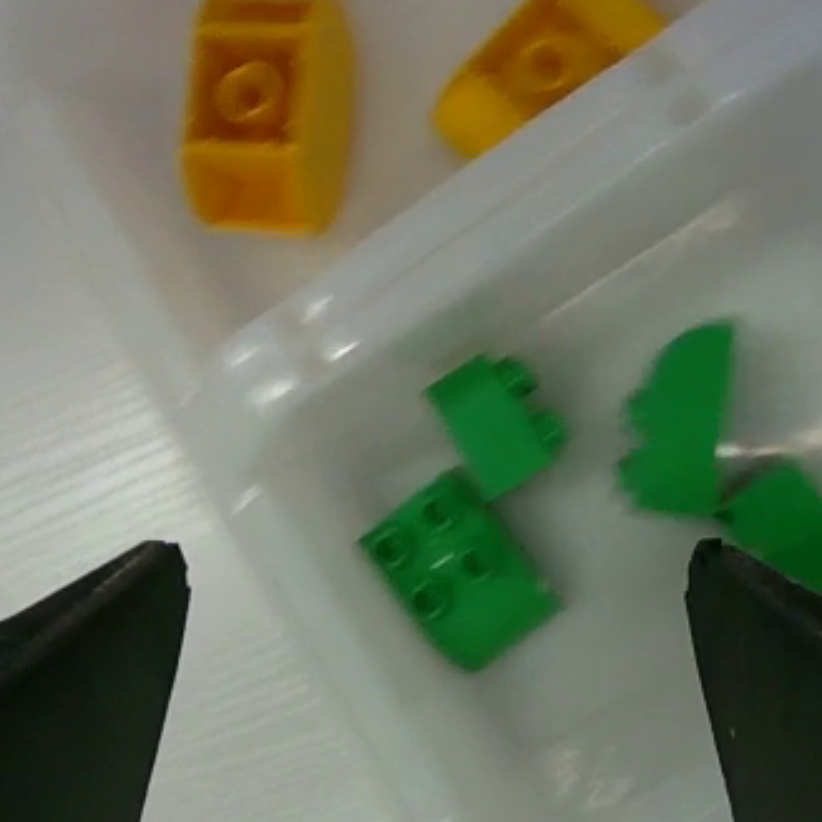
Q1. If I put my fingers on the left side of the green brick at pixel (448, 556), from the camera's view, are they between the green brick at pixel (448, 556) and the orange lego at pixel (265, 154)?
A1. Yes.

Q2. Trading the positions of the orange lego at pixel (265, 154) and the green brick at pixel (448, 556), which of them, the green brick at pixel (448, 556) or the orange lego at pixel (265, 154), moves to the right?
A2. The orange lego.

Q3. Cropping away the lower part of the picture bit by bit, which of the orange lego at pixel (265, 154) or the green brick at pixel (448, 556) is the last to remain?
A3. The orange lego.

